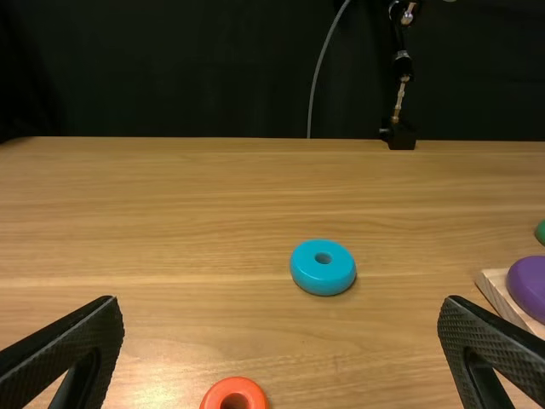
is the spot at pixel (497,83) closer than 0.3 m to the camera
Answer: no
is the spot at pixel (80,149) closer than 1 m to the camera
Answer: yes
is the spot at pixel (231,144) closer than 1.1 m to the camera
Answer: yes
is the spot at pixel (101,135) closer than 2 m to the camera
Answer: yes
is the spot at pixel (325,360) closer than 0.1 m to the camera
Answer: no
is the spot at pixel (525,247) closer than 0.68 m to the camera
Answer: yes
